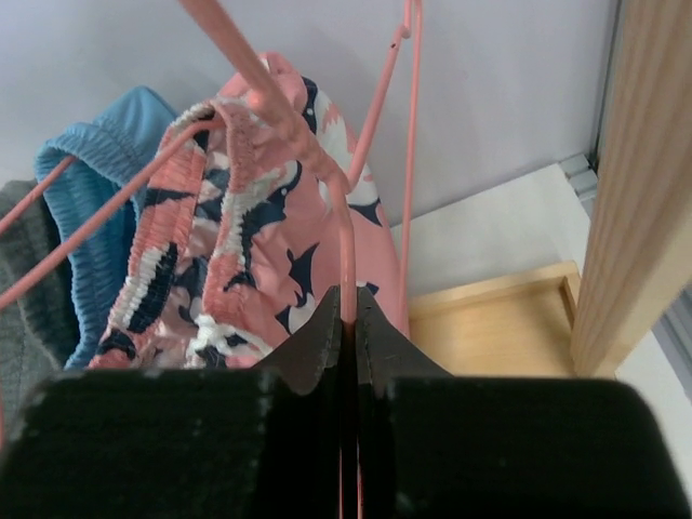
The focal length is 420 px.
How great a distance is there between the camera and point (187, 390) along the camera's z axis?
3.8 centimetres

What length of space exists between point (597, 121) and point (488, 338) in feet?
0.932

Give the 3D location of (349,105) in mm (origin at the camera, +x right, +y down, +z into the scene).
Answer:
(-2, -134, 410)

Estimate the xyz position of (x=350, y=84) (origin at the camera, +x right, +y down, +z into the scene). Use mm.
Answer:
(-1, -147, 391)

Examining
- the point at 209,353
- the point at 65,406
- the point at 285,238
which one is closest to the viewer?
the point at 65,406

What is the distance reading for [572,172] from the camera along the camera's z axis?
1.724 feet

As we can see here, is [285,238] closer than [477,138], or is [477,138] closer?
[285,238]

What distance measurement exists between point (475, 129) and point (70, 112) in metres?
0.387

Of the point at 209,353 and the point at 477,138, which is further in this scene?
the point at 477,138

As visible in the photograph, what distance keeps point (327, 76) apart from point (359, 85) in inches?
1.27

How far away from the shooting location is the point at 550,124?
0.484 metres

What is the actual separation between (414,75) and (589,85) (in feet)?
0.653

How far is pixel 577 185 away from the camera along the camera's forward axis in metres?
0.518

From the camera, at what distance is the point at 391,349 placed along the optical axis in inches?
3.51

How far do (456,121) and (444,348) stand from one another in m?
0.282

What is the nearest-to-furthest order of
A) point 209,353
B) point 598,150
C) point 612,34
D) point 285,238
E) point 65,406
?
point 65,406 < point 209,353 < point 285,238 < point 612,34 < point 598,150

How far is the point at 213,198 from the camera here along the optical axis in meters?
0.257

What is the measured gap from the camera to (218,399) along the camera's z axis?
38mm

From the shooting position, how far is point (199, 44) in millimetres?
327

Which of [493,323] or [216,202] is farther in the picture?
[493,323]

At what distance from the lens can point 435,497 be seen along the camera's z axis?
0.037 meters

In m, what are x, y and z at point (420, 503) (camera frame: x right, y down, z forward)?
(0.006, 0.022, 0.037)

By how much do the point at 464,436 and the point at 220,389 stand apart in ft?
0.073
